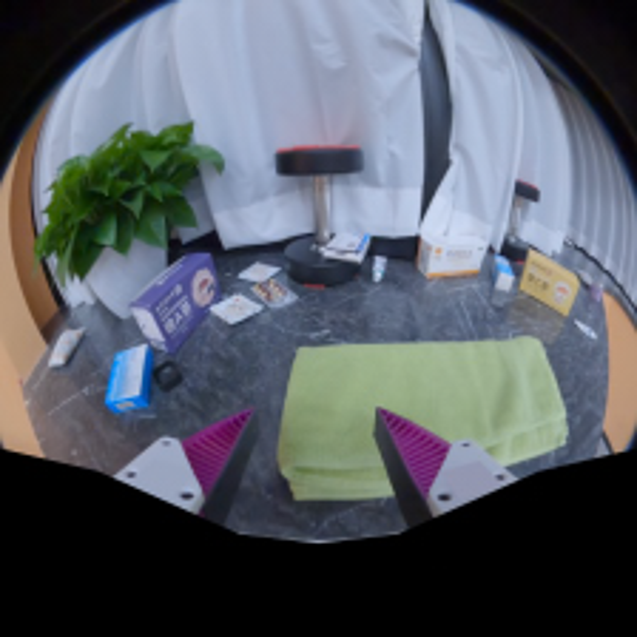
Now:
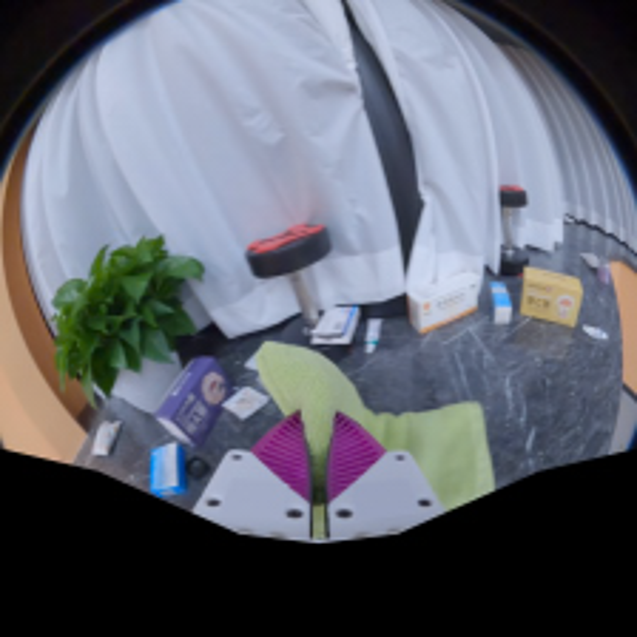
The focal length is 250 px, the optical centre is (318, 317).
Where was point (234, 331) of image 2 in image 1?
[233, 241]
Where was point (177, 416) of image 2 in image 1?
[158, 307]
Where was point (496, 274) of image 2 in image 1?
[497, 252]
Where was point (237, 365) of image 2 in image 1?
[227, 276]
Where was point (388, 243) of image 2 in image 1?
[413, 182]
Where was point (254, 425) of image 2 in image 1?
[244, 331]
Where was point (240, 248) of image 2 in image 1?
[266, 152]
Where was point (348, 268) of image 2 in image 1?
[367, 199]
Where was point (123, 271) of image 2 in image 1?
[143, 145]
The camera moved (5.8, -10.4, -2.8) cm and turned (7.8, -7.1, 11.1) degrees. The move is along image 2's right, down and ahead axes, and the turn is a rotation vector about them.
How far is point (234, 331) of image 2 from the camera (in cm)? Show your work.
Same point in image 1: (233, 241)
Lens distortion: too large to triangulate
Estimated depth ≈ 61.4 cm
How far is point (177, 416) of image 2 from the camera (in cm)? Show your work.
Same point in image 1: (158, 307)
Lens distortion: too large to triangulate
Estimated depth ≈ 36.0 cm
